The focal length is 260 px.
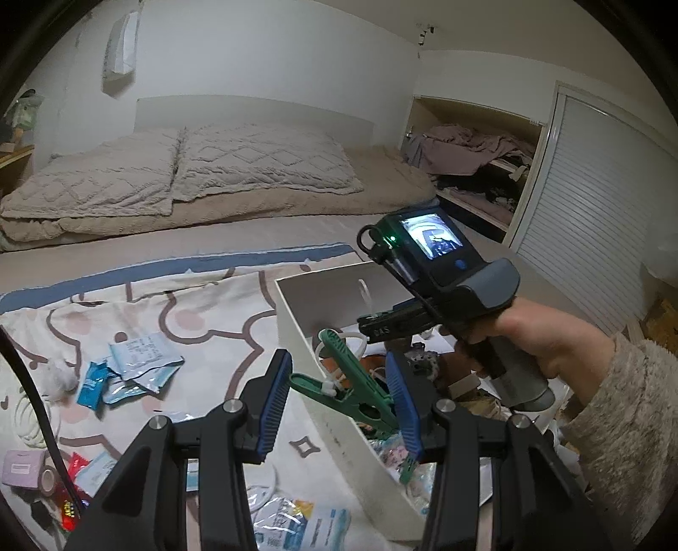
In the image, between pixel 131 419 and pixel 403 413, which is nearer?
pixel 403 413

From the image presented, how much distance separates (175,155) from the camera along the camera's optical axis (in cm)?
65.1

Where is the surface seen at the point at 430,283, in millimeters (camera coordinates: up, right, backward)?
(5, 66, -177)

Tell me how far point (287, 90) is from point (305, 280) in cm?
104.2

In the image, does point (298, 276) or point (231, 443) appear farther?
point (298, 276)

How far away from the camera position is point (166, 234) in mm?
594

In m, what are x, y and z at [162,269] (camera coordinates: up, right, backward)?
(0.043, -0.344, -0.432)

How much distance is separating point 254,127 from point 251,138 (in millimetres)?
87

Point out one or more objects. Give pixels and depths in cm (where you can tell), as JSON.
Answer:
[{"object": "white cable coil", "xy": [25, 420]}, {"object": "patterned blanket", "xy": [190, 305], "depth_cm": 37.0}, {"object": "box", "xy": [339, 424], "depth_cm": 19.6}]

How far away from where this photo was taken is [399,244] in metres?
0.192

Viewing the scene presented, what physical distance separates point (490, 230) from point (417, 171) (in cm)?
46.8

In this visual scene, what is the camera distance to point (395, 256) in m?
0.198

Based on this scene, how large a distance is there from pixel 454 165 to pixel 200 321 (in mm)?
1251

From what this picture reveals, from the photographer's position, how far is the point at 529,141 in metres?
0.877

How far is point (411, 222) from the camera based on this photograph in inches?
8.01

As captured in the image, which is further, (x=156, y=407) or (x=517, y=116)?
(x=517, y=116)

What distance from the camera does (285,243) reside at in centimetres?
65.0

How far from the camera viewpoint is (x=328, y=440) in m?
0.239
